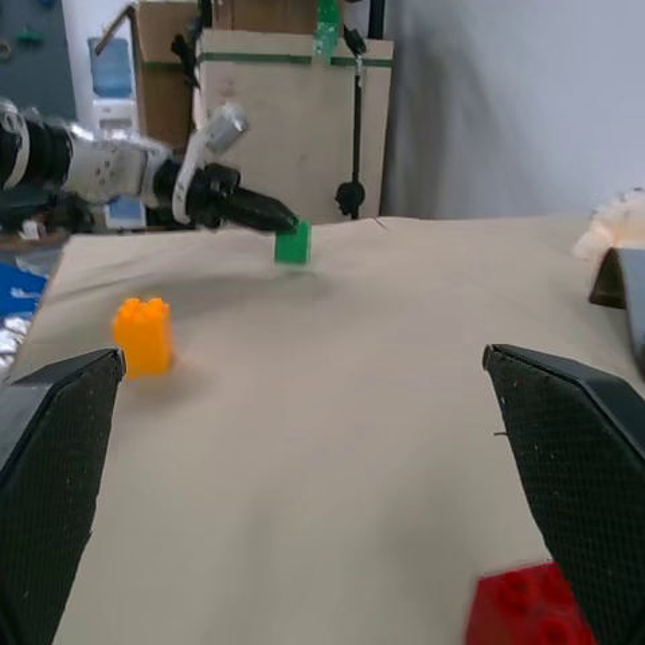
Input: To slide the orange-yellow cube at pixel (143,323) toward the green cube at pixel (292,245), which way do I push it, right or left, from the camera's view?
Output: Right
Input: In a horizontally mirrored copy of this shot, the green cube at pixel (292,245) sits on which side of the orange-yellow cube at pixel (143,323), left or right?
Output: Left
